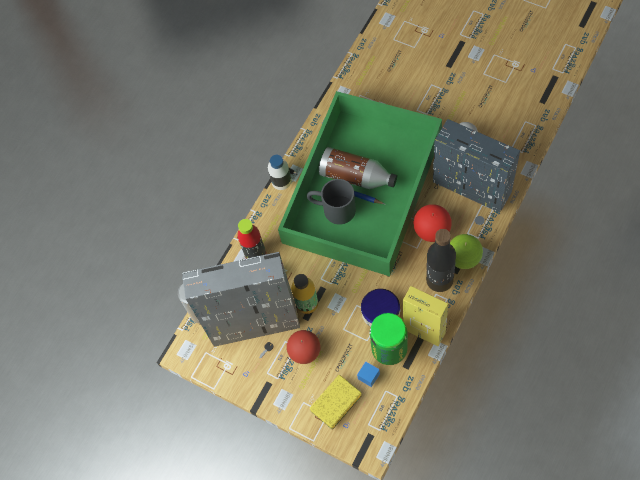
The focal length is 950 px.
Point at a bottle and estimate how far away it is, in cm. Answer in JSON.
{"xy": [355, 169], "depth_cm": 216.2}
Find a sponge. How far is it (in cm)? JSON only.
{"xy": [335, 401], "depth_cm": 198.6}
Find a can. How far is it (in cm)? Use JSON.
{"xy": [379, 304], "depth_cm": 205.6}
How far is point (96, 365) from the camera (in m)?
3.035
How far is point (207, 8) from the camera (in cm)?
359.5
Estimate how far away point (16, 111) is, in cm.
347.3
